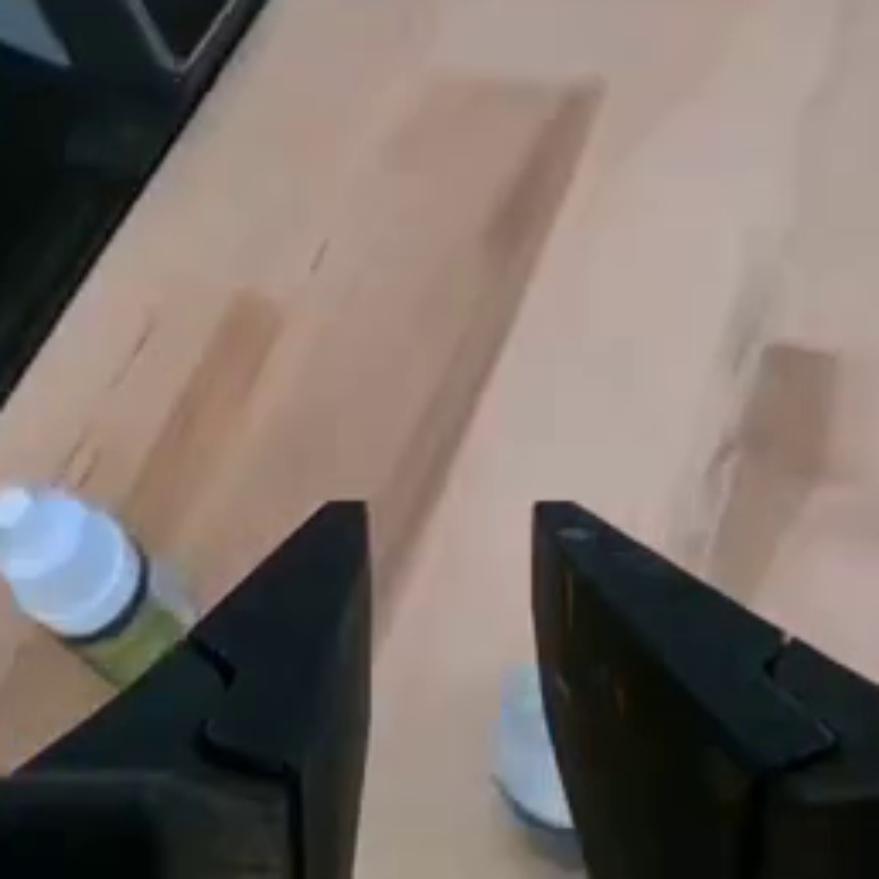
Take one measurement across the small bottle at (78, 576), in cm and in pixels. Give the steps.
Actual span ≈ 1.8 cm
Edges: (37, 618), (124, 531)
Span in the image = √((124 - 37)² + (618 - 531)²) = 123 px
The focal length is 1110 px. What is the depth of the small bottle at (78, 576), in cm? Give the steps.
Distance = focal length × actual span / span in the image = 1110 × 1.8 / 123 = 16.2 cm
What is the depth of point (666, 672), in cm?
7.0
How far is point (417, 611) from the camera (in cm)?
18.1
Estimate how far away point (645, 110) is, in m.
0.23
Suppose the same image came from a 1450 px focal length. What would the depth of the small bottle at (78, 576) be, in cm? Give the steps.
Distance = focal length × actual span / span in the image = 1450 × 1.8 / 123 = 21.2 cm
